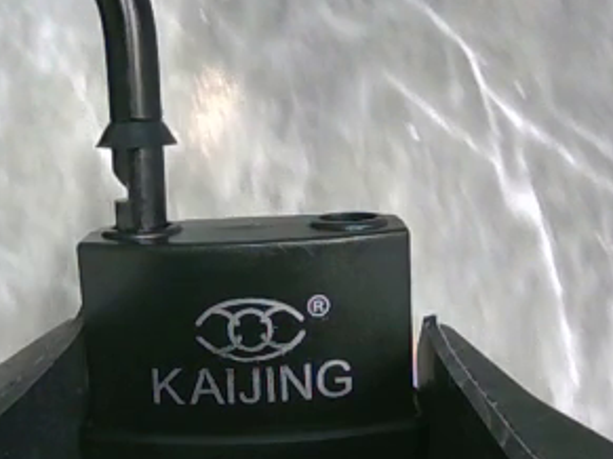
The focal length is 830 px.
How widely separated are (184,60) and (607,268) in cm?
19.9

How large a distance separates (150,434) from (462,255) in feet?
0.740

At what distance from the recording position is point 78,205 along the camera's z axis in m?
0.290

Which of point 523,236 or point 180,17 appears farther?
point 523,236

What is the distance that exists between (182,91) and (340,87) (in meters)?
0.060

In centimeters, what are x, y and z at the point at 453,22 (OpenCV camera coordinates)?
(5.7, -8.1, 32.6)

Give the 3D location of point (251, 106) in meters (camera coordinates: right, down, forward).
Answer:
(-0.020, -0.045, 0.305)

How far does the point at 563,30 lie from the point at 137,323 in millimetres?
267

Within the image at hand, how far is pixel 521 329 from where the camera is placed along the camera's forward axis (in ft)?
1.139

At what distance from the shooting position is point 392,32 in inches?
12.55

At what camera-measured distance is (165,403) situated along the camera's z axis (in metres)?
0.128

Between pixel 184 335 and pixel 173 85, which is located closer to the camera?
pixel 184 335

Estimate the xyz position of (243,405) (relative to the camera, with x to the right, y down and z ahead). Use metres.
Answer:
(-0.010, 0.027, 0.126)

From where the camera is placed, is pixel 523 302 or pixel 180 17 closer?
pixel 180 17

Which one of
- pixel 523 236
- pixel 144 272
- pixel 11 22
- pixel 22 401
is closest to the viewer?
pixel 22 401

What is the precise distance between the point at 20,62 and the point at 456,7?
0.165 metres

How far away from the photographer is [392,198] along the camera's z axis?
1.065 feet

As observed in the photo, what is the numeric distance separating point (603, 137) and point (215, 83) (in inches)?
6.52

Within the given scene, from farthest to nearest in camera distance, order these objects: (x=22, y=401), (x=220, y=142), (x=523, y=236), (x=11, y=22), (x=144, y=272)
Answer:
(x=523, y=236) > (x=220, y=142) > (x=11, y=22) > (x=144, y=272) > (x=22, y=401)

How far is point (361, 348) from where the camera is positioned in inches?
5.04

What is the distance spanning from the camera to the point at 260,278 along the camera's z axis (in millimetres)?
124

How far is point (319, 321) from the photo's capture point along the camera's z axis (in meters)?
0.126

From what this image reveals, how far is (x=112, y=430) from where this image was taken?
131 millimetres
